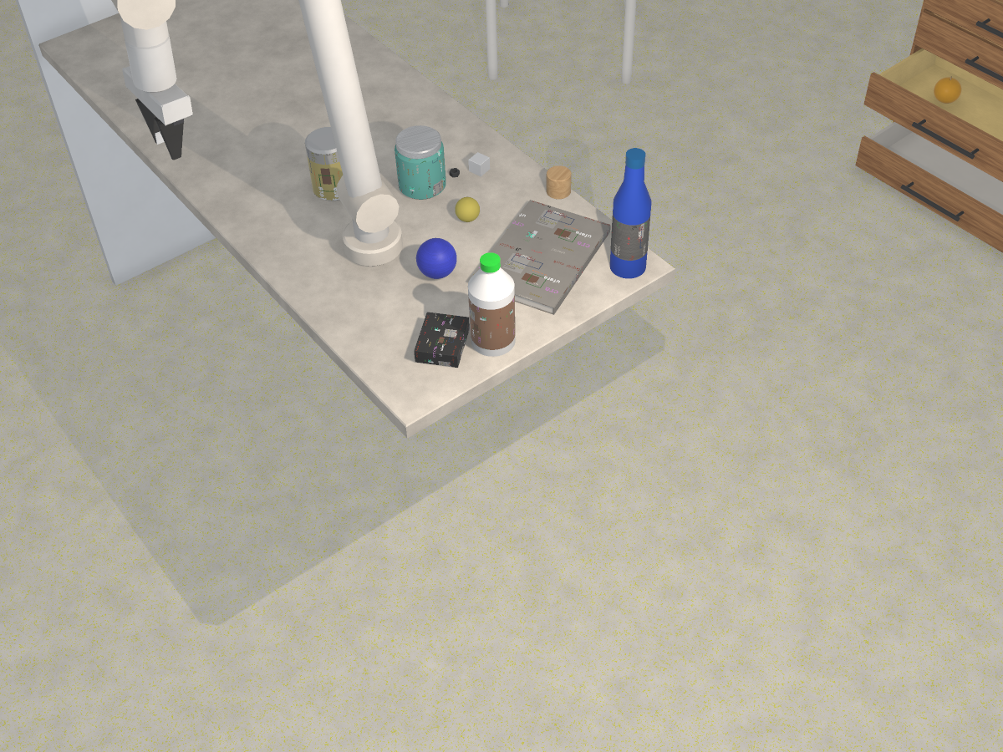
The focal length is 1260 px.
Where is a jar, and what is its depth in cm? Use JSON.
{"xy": [420, 162], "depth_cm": 214.9}
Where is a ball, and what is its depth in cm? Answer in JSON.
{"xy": [467, 209], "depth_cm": 214.1}
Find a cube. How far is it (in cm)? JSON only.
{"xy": [479, 164], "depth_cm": 223.6}
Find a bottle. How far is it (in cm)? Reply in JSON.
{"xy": [631, 220], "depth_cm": 197.6}
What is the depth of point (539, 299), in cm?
201.8
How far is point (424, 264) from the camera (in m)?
2.037
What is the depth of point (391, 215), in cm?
204.7
